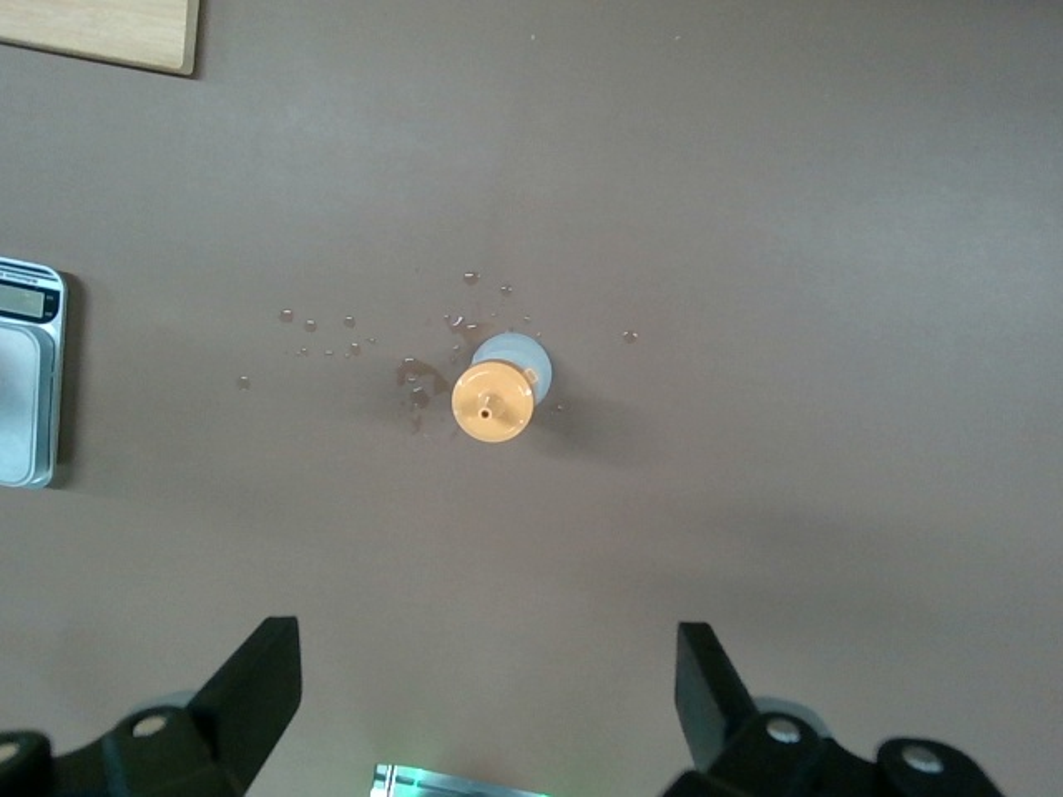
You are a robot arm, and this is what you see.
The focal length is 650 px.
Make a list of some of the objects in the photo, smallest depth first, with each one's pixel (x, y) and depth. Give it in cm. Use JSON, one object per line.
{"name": "bottle with orange cap", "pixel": [495, 399], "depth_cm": 40.5}
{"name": "digital kitchen scale", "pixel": [32, 296], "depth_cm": 55.5}

